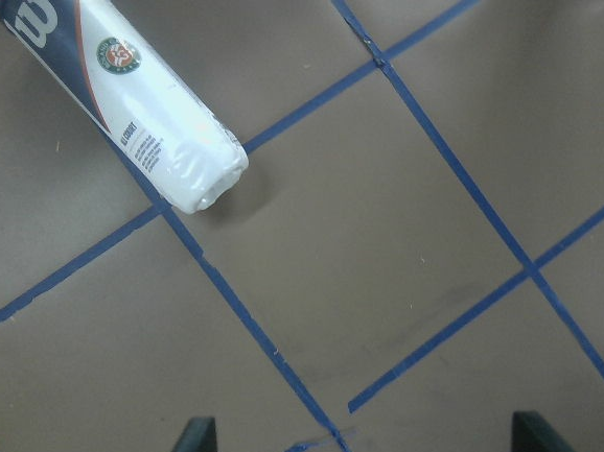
Input: how much to nudge the hand left or right for the bucket at 124,94
Output: 16.0cm to the left
Input: vertical gripper-frame offset to the bucket at 124,94?
Output: 15.2cm up
Input: Guess how far the bucket at 124,94 is from the lens.
Output: Approx. 35.4cm
